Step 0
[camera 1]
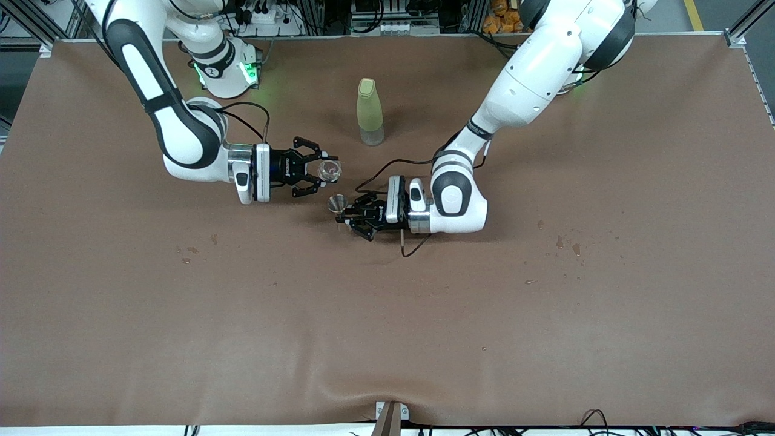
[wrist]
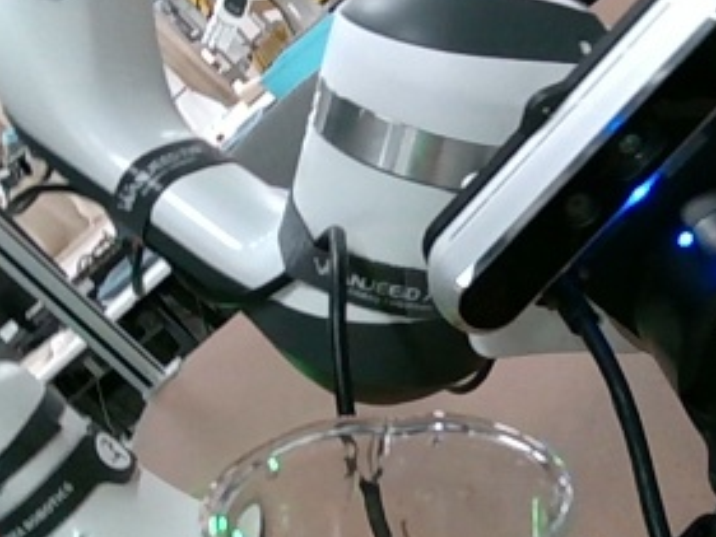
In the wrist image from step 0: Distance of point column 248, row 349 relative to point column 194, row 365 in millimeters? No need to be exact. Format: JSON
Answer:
{"result_mm": 180}
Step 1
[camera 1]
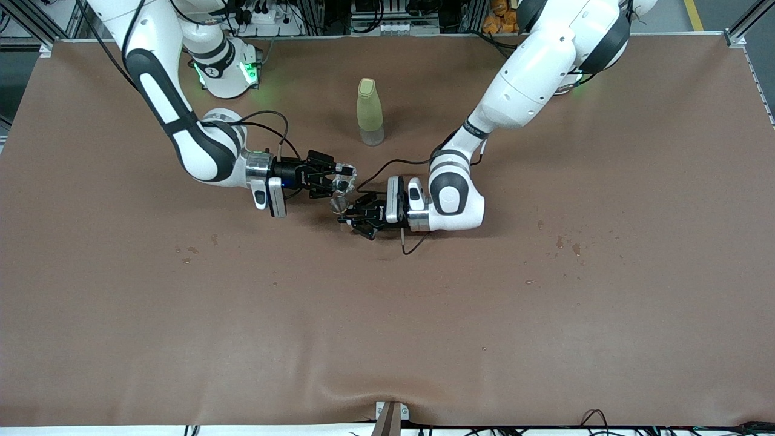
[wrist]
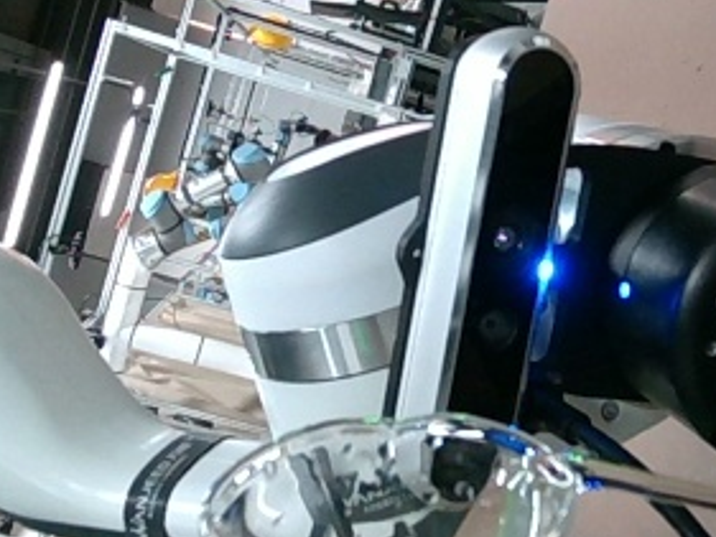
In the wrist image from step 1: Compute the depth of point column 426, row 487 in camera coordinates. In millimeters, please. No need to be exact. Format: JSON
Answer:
{"result_mm": 160}
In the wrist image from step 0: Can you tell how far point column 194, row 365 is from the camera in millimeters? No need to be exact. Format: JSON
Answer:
{"result_mm": 1458}
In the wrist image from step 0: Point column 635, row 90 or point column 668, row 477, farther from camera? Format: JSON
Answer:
{"result": "point column 668, row 477"}
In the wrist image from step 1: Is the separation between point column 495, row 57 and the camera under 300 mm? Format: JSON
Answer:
{"result": true}
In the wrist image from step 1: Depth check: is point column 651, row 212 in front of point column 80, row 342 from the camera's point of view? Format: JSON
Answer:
{"result": true}
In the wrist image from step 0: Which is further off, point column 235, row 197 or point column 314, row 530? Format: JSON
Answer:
{"result": "point column 235, row 197"}
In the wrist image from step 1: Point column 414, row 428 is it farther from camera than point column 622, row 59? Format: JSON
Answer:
{"result": false}
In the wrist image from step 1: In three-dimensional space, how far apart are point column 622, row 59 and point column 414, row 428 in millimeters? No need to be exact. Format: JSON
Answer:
{"result_mm": 823}
